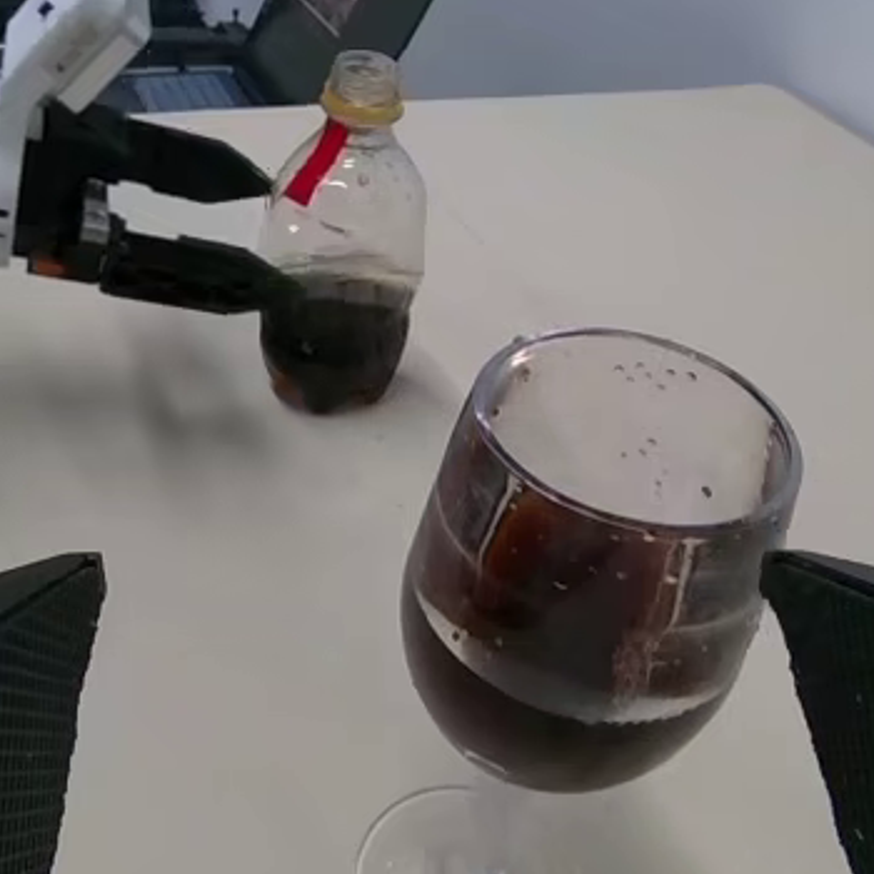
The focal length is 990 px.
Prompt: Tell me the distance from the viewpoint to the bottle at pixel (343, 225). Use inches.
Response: 15

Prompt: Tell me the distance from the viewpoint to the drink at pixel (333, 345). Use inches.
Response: 17

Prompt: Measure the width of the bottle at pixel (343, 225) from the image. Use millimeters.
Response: 66

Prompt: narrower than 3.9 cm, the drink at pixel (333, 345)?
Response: No

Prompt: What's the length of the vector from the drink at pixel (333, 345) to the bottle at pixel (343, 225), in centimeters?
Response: 6

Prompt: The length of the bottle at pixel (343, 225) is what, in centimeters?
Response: 15

